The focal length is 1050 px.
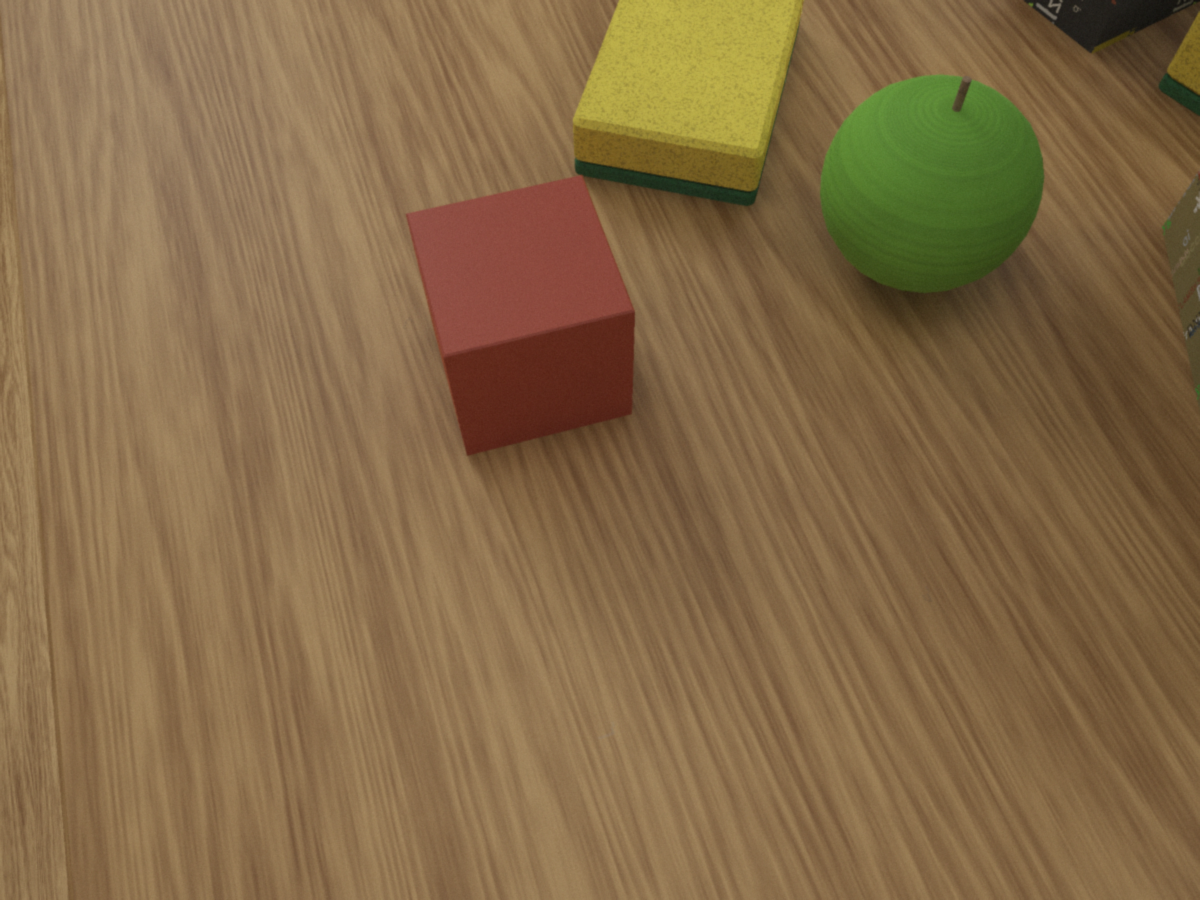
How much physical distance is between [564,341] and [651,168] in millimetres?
104

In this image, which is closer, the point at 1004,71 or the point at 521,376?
the point at 521,376

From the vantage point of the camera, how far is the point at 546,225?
28.2 cm

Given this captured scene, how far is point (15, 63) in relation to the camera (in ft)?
1.286

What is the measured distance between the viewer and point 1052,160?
14.23 inches

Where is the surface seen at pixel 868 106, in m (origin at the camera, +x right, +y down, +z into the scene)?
(0.078, -0.100, 0.304)

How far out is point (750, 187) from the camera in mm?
343

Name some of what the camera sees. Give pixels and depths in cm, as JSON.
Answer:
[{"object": "sponge", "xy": [687, 95], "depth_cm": 34.4}]

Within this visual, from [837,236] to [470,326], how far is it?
0.120 metres

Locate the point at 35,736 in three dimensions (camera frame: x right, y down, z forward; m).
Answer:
(-0.613, 0.311, 1.139)

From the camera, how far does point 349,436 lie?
30.8 cm

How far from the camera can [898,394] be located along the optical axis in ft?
1.029

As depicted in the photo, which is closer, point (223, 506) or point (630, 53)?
point (223, 506)

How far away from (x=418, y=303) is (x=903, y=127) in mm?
154

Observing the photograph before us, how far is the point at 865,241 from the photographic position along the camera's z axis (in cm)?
30.4

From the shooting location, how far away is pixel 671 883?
9.66 inches

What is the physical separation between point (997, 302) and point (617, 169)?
5.14 inches

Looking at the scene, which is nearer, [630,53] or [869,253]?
[869,253]
